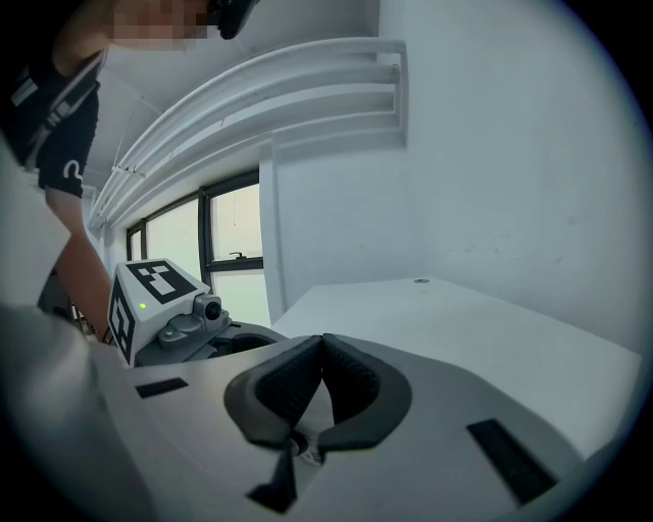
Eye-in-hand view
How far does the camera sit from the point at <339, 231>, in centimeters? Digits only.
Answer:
94.3
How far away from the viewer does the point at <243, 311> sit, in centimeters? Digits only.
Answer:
136.0
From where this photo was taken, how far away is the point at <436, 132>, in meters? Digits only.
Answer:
0.493
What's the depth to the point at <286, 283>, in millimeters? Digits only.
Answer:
1011
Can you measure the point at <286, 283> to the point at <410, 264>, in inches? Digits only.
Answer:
31.8
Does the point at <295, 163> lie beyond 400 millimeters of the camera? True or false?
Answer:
true
